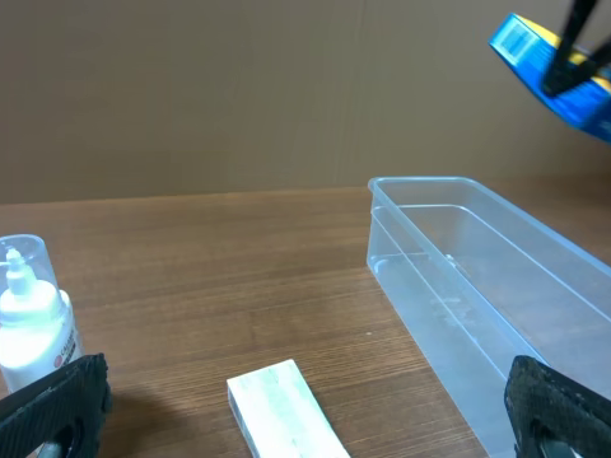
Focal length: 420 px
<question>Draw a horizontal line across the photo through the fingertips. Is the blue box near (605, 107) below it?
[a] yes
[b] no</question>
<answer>[b] no</answer>
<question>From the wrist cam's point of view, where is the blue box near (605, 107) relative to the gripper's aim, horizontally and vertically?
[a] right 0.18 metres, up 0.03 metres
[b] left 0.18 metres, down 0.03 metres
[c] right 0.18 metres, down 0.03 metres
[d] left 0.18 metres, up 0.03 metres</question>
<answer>[a] right 0.18 metres, up 0.03 metres</answer>
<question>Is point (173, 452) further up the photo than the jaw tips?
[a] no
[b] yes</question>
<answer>[a] no</answer>
